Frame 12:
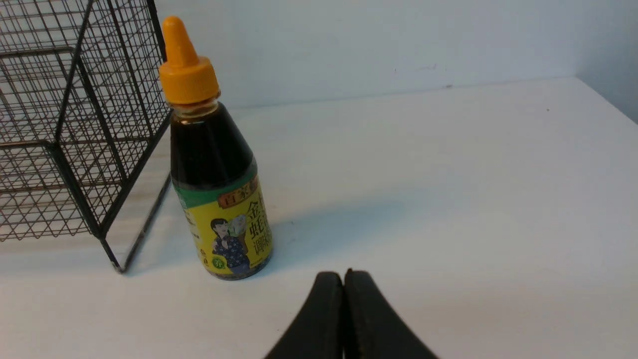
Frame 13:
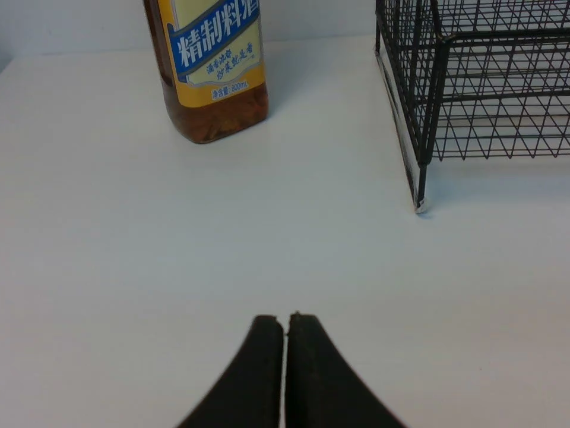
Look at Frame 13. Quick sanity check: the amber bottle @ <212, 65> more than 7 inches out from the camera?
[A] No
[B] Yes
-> [B]
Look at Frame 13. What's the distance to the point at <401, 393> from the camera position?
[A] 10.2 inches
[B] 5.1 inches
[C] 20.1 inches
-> [A]
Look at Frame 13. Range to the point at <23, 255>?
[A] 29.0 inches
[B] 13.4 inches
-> [B]
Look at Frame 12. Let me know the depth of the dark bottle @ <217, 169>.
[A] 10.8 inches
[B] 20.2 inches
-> [A]
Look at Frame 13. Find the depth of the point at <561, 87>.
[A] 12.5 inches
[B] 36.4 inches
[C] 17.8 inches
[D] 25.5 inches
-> [C]
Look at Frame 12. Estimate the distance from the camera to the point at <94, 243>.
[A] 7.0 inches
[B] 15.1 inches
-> [B]
